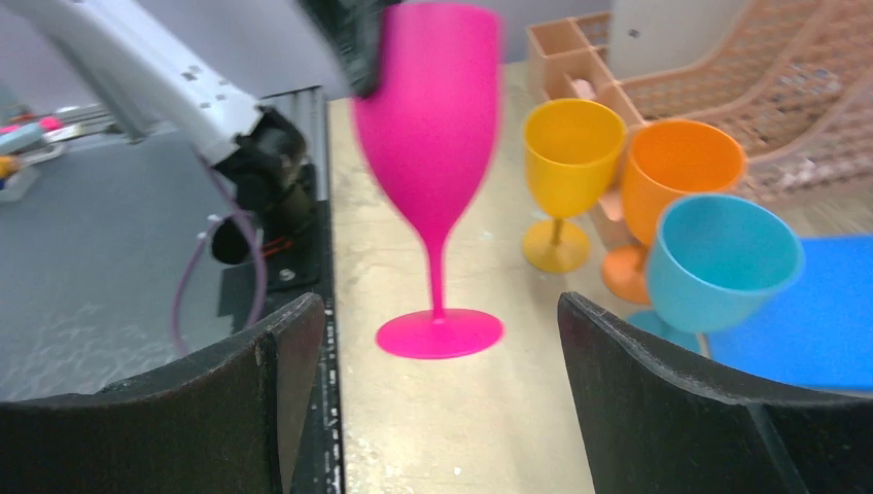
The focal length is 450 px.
Tool tip moves 0.07 m along its heading. Still short of the blue board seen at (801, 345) afterwards?
Answer:
Yes.
Does the blue board sit on the left-hand side of the gripper in this picture?
Answer:
No.
